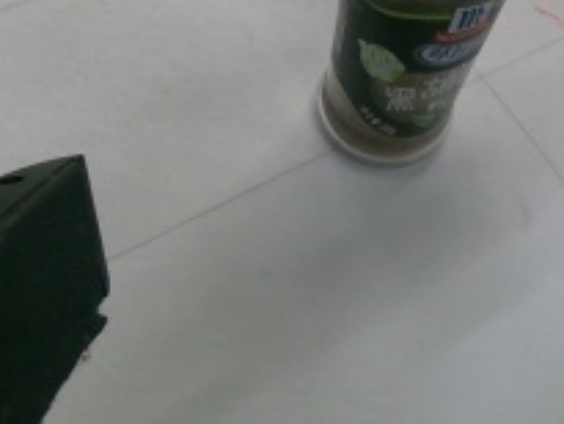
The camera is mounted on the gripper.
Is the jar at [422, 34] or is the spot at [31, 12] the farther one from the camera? The spot at [31, 12] sits farther back.
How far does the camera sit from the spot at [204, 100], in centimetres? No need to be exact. Close to 19 cm.
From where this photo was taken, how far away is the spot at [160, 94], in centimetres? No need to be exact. 19 cm, roughly.
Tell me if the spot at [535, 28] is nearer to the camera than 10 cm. no
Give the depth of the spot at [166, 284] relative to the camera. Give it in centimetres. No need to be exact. The camera is 16 cm from the spot at [166, 284].
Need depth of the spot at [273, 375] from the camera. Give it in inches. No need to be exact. The camera is 6 in from the spot at [273, 375].
